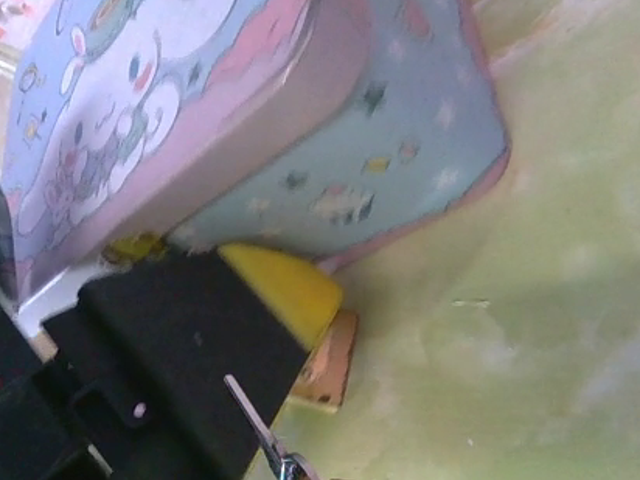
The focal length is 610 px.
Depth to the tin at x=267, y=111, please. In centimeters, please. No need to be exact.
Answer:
12
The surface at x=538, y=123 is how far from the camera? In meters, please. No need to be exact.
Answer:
0.16
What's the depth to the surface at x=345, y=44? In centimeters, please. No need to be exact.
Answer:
12
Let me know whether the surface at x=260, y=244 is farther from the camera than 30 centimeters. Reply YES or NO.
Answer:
NO
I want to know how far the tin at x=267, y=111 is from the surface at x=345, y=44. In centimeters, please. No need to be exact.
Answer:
2
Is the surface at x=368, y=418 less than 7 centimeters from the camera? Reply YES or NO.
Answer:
NO
